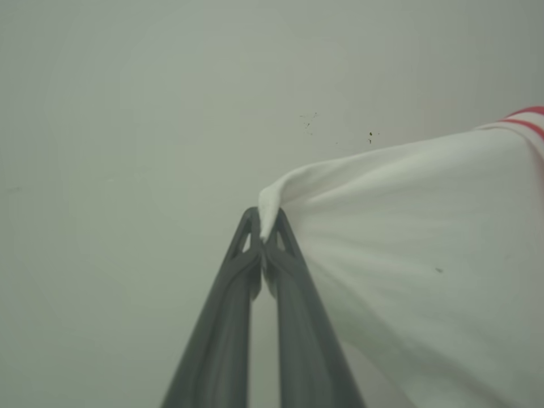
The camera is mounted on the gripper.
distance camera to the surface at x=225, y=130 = 15.1 inches
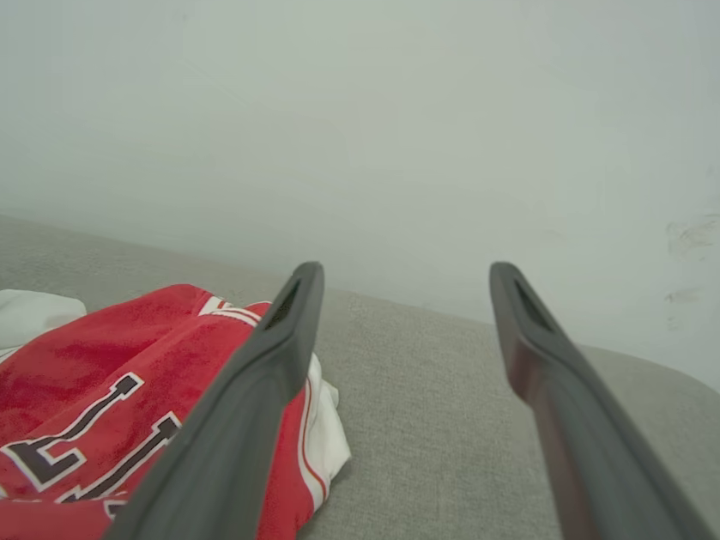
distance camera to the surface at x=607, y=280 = 22.0 inches
